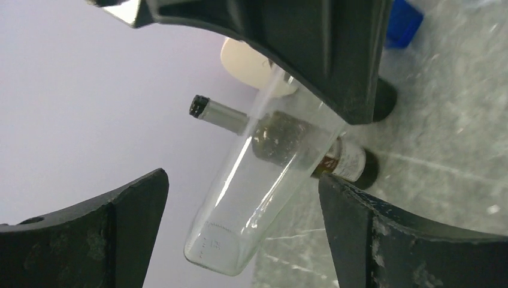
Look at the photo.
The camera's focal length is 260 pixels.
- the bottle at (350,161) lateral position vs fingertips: right 143 mm
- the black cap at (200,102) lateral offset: left 60 mm
